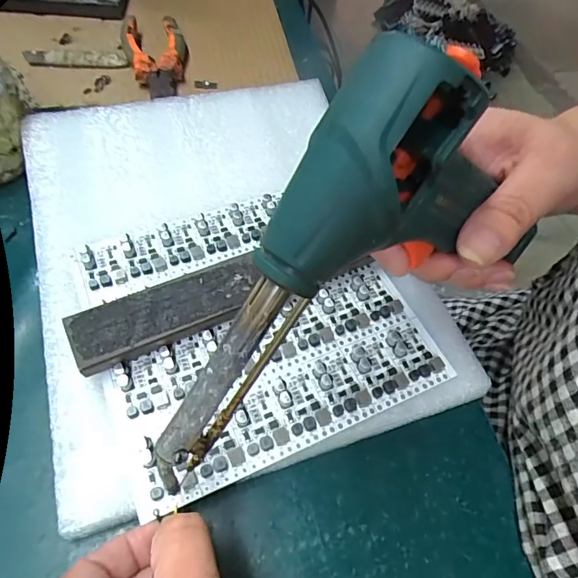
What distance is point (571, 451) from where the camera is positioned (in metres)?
0.18

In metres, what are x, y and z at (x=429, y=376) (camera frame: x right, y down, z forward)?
(0.077, 0.048, 0.250)

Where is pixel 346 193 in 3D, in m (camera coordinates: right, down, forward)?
(0.018, -0.029, 0.141)

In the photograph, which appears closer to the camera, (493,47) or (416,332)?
(416,332)

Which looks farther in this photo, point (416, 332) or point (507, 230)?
point (416, 332)

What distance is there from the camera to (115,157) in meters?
0.31

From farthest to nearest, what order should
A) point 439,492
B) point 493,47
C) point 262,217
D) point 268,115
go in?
1. point 493,47
2. point 268,115
3. point 262,217
4. point 439,492

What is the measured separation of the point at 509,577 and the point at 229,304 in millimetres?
189

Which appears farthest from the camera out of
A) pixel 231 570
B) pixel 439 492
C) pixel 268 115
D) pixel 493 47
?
pixel 493 47

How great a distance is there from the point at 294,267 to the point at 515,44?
2.05 m

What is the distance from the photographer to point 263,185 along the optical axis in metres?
0.32

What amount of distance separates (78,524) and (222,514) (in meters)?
0.06

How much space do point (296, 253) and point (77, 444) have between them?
152mm

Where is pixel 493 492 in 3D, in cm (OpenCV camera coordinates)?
(10.6, 10.5, 23.7)

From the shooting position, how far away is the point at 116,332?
22.8 centimetres

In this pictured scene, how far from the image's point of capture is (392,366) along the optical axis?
9.93 inches

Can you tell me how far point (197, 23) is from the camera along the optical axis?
1.467 ft

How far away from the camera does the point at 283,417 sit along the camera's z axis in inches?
9.13

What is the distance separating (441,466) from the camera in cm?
24.3

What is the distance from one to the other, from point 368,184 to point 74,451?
184mm

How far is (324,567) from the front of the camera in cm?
21.3

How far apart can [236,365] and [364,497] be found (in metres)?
0.12

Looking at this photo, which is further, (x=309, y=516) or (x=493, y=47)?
(x=493, y=47)
